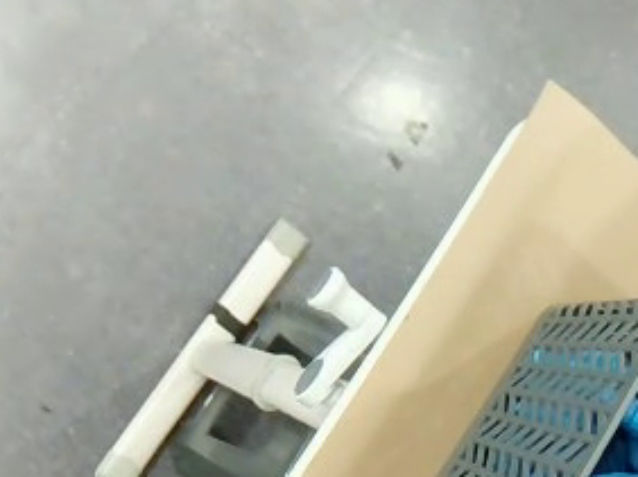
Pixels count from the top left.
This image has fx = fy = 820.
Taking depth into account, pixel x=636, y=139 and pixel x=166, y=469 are 112 centimeters apart.
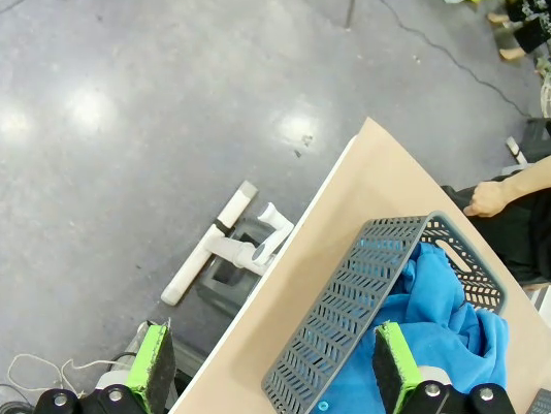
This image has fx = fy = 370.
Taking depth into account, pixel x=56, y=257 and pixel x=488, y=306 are 122 centimeters apart.
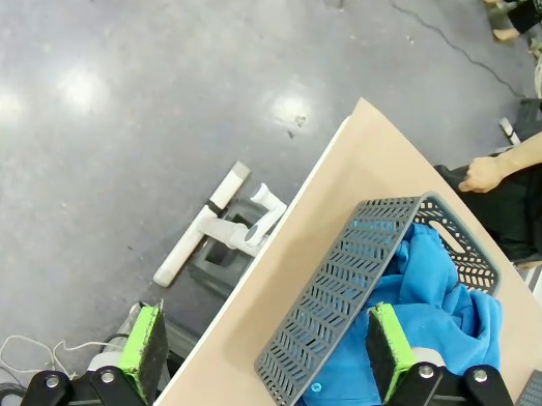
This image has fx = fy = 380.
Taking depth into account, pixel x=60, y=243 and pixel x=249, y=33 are 102 centimeters apart.
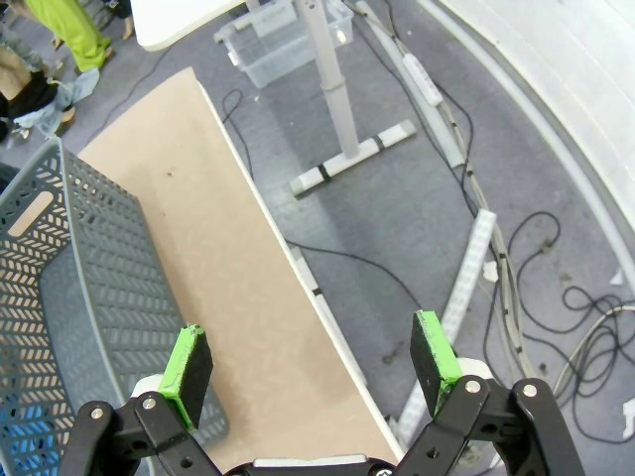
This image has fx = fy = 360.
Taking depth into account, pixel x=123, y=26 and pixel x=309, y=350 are 260 centimeters apart.
